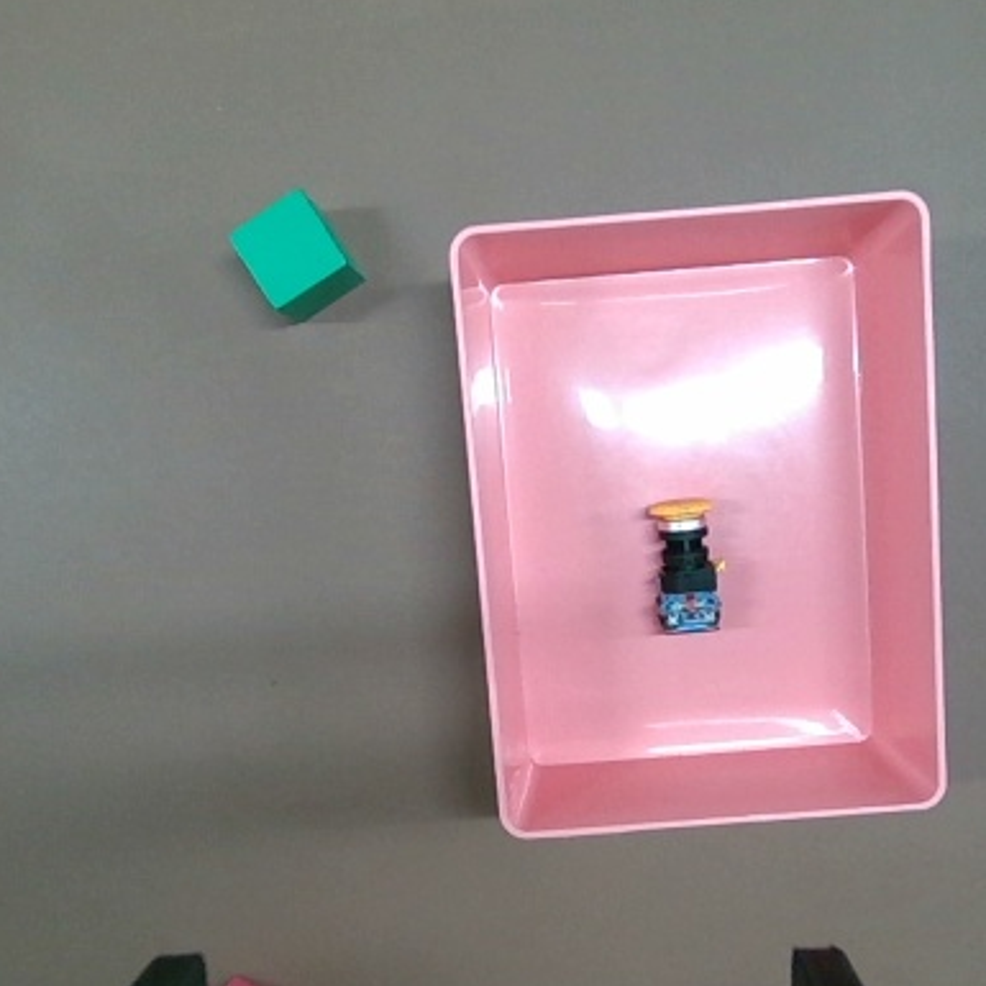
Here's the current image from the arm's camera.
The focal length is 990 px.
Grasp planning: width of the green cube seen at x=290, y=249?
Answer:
roughly 51 millimetres
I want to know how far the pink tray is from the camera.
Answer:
roughly 591 millimetres
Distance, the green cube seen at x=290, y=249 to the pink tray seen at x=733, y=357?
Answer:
roughly 260 millimetres
